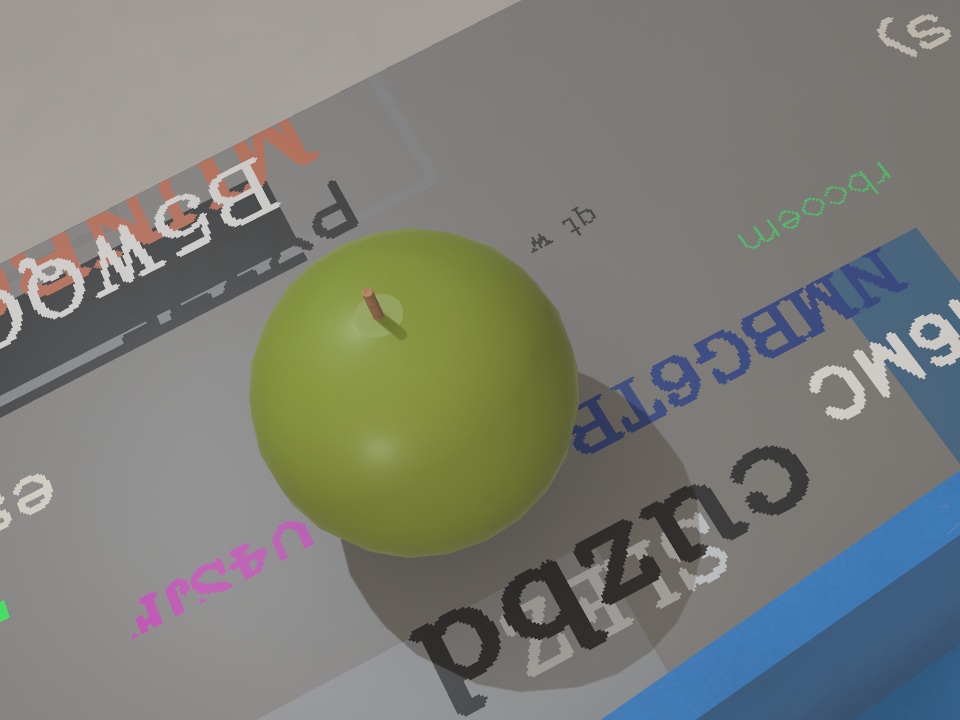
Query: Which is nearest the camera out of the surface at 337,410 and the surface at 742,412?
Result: the surface at 337,410
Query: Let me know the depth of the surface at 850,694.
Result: approx. 35.6 cm
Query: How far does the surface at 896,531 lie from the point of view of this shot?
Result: approx. 31.8 cm
